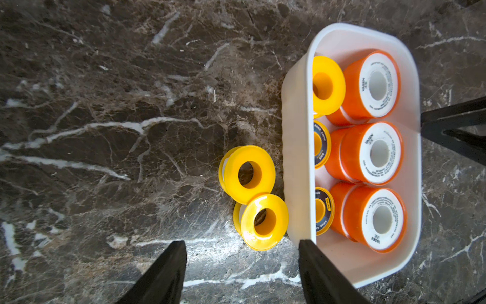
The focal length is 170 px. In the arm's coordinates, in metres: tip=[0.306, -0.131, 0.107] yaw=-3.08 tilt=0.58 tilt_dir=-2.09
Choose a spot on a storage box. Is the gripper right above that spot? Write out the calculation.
Storage box: at (298, 132)
Where the gripper would land: (210, 201)
Offset right in the picture ≈ 0.079 m
Offset up in the picture ≈ 0.068 m
Picture right, in the arm's axes = (cos(yaw), sin(yaw)) = (cos(-3.08), sin(-3.08)) = (-0.998, -0.062)
Picture up, in the arm's axes = (-sin(yaw), cos(yaw)) = (0.062, -0.998)
Move = offset right × picture right + offset up × picture up = 0.079 × (-0.998, -0.062) + 0.068 × (0.062, -0.998) = (-0.075, -0.073) m
Target = tip + move = (0.306, -0.131) + (-0.075, -0.073) = (0.231, -0.204) m
Length of the move = √((-0.075)² + (-0.073)²) = 0.105 m
Lined up (within 0.02 m)? 0.105 ≥ 0.02, so no
